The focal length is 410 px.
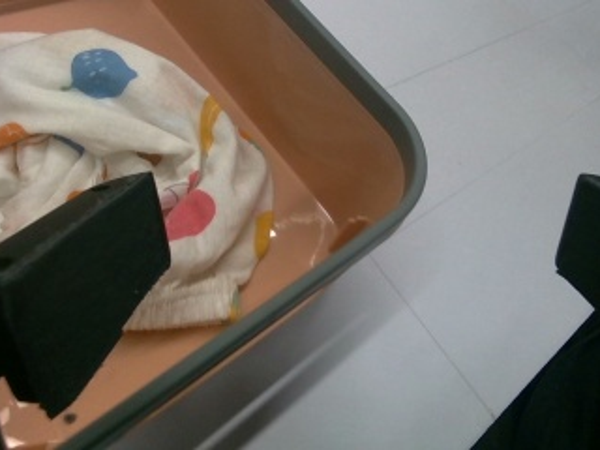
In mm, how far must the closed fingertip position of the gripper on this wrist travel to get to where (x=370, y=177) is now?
81

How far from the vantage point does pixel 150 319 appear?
17.5cm

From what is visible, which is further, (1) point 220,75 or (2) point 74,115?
(1) point 220,75

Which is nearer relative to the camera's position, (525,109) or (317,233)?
(317,233)

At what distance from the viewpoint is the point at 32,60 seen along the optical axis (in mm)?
193

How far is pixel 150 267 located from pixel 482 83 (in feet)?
1.023

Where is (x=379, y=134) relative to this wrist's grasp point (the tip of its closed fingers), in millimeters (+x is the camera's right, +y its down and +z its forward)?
(20, -33, 61)

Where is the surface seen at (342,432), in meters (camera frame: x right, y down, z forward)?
(0.019, 0.095, 0.185)

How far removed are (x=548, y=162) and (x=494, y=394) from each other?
179mm

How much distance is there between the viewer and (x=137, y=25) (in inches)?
10.65

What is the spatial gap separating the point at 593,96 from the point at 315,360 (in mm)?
334

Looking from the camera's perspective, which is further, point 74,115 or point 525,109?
point 525,109

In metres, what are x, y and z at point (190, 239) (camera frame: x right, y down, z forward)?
(-0.046, 0.006, 0.176)

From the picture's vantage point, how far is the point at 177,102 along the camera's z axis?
0.702 ft

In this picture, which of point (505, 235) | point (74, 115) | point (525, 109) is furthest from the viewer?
point (525, 109)

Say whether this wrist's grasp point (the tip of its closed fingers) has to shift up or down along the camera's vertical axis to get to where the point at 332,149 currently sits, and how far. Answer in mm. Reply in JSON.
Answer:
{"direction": "up", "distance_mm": 33}

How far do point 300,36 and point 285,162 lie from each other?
0.251 ft

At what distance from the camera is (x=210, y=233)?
181mm

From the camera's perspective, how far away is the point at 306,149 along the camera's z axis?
0.219m

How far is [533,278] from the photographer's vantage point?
9.42 inches

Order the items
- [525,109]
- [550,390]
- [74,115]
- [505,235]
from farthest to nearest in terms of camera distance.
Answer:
[525,109] > [505,235] > [550,390] > [74,115]

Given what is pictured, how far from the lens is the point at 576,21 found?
0.381 metres

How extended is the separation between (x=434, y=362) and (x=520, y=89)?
24.1 centimetres

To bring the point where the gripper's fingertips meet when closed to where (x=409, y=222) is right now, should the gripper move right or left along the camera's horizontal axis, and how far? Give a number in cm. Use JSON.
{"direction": "right", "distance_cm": 5.3}

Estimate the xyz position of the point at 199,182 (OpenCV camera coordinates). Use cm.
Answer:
(-4.6, -2.0, 19.2)

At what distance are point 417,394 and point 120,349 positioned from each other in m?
0.139

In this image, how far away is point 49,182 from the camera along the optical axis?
0.180 m
